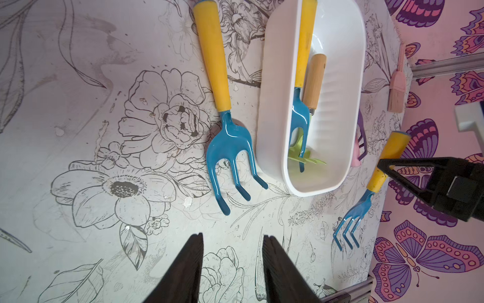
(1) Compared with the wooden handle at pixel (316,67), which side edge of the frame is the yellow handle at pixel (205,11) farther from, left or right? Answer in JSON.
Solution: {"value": "right"}
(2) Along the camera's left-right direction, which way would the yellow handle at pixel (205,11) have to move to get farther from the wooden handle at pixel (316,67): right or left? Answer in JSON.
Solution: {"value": "left"}
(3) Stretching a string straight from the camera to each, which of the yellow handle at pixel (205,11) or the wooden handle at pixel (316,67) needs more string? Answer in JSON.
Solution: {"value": "the wooden handle"}
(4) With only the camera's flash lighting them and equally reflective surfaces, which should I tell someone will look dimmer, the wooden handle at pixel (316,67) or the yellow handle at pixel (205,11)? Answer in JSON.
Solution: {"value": "the wooden handle"}
